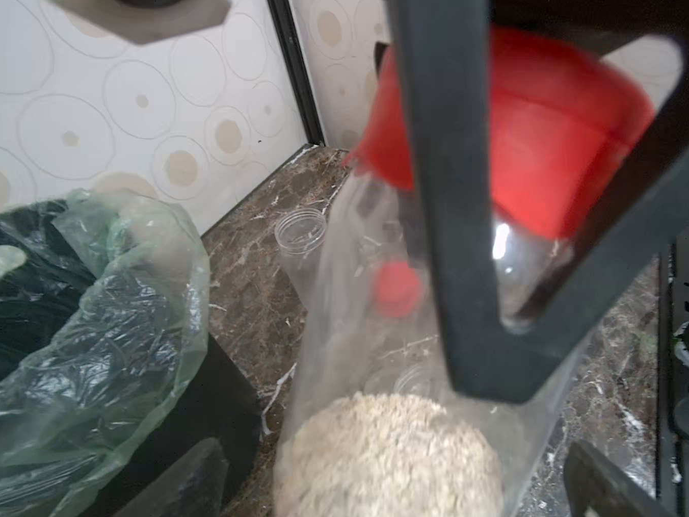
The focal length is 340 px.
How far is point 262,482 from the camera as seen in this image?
1.190 ft

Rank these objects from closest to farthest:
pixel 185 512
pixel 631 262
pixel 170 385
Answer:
pixel 631 262, pixel 185 512, pixel 170 385

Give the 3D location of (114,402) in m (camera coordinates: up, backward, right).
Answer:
(-0.071, -0.197, -0.118)

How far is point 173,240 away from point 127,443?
11.6 cm

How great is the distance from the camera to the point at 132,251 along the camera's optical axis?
23.3cm

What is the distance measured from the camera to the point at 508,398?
0.059m

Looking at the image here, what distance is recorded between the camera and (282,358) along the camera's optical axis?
456 mm

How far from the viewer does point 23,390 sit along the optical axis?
18.4 cm

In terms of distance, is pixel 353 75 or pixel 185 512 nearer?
pixel 185 512

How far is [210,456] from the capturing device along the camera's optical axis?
9.4cm

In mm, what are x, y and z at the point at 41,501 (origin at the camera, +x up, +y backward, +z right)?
(-128, -217, -168)

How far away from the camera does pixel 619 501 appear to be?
0.207ft

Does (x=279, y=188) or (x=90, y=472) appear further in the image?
(x=279, y=188)

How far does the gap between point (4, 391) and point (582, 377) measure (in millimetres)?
459

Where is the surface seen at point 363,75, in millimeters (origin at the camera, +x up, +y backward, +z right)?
(357, -722, 44)

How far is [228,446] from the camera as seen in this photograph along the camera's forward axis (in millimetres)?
338

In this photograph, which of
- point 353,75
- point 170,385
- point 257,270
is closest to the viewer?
point 170,385

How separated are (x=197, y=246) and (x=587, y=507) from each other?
239mm

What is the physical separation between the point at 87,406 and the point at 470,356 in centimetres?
20.9

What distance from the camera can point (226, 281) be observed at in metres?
0.579

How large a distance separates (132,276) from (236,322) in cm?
30.8

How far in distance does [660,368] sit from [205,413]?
1.522 feet
